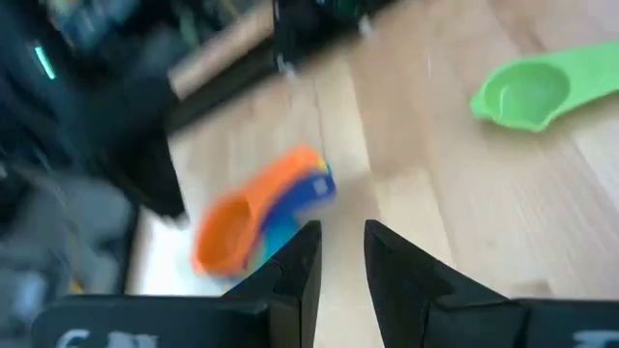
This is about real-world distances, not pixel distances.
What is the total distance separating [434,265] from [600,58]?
8.59 inches

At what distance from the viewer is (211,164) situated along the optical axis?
0.448 meters

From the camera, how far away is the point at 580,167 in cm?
19.7

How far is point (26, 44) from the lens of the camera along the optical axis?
0.631 feet

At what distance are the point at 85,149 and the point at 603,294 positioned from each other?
0.288 metres

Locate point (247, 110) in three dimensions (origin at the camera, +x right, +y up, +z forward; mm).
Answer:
(-93, 95, 446)

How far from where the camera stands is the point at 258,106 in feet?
1.420

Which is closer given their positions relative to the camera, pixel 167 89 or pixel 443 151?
pixel 167 89

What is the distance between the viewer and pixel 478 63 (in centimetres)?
26.4

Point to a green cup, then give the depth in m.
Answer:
(523, 97), 0.220 m

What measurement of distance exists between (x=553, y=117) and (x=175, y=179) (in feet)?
0.888

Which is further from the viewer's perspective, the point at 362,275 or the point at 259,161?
the point at 259,161

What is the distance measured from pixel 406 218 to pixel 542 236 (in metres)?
0.089

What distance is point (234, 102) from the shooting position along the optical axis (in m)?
0.475

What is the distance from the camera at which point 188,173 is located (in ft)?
1.560

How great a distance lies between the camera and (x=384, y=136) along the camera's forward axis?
0.963 ft

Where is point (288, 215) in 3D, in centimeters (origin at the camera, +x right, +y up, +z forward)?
(-1.9, -3.0, 25.2)

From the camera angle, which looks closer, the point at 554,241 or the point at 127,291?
the point at 554,241
